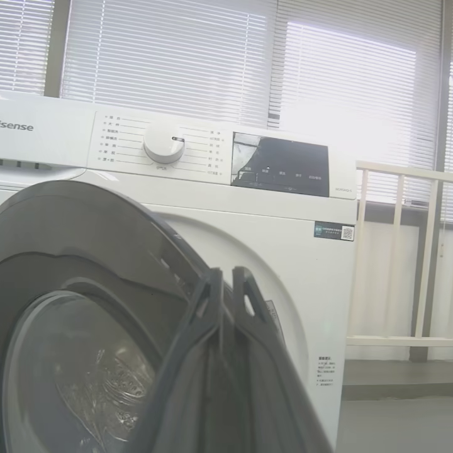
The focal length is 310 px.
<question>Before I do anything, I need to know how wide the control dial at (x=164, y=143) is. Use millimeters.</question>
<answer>52</answer>
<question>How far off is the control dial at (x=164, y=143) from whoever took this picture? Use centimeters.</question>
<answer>40.7</answer>
